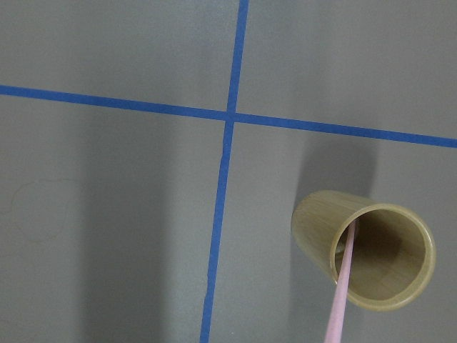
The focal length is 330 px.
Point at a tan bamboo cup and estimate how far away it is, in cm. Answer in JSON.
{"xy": [372, 250], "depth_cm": 32.6}
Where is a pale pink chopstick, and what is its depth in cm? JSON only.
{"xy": [341, 285], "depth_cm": 23.5}
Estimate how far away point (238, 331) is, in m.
0.38
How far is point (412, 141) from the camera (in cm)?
37.2
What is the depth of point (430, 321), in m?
0.38
